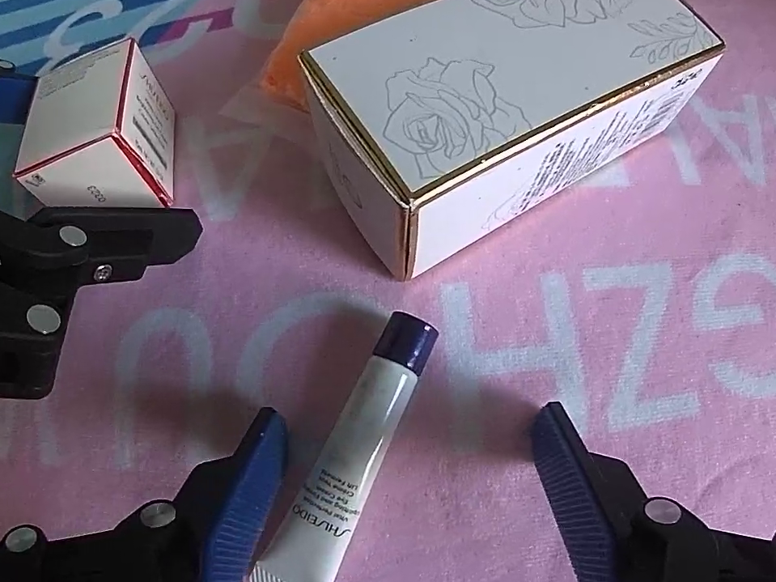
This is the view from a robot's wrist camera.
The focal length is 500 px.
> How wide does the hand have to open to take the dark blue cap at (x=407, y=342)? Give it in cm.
1.2 centimetres
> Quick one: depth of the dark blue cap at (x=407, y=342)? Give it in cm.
12.0 centimetres
